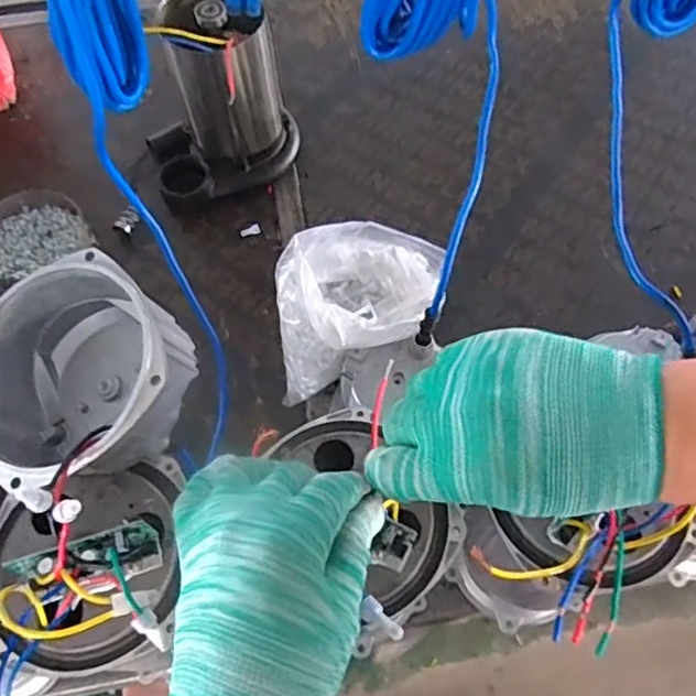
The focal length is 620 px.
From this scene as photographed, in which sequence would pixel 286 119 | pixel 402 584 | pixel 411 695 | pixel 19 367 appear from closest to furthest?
pixel 402 584
pixel 19 367
pixel 286 119
pixel 411 695

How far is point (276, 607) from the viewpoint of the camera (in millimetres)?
262

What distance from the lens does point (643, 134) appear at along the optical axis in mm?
896

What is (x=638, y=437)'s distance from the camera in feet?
0.870

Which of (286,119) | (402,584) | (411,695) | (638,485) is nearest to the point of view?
(638,485)

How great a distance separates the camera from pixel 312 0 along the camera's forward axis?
1.110 meters

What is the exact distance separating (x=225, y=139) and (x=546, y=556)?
0.647m

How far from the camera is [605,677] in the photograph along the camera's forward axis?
129.3cm

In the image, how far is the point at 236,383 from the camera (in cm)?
70.2

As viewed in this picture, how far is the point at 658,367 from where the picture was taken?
11.13 inches

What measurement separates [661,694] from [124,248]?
1.362 m

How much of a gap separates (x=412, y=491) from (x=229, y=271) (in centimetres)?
55.3

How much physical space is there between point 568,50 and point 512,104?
0.178 m

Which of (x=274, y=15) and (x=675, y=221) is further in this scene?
(x=274, y=15)

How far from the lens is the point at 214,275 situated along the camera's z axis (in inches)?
30.46

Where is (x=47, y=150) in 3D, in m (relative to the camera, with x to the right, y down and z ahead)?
(-0.440, -0.290, 0.904)

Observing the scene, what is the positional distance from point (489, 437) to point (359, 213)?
0.602 meters

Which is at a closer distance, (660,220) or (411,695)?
(660,220)

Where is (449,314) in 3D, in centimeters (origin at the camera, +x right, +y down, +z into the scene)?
(12.2, -4.0, 74.0)

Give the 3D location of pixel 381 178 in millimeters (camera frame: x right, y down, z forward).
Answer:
(46, -232, 846)

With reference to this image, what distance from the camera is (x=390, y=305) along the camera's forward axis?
66.5 cm

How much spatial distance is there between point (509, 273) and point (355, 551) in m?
0.540

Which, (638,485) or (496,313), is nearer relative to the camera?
(638,485)
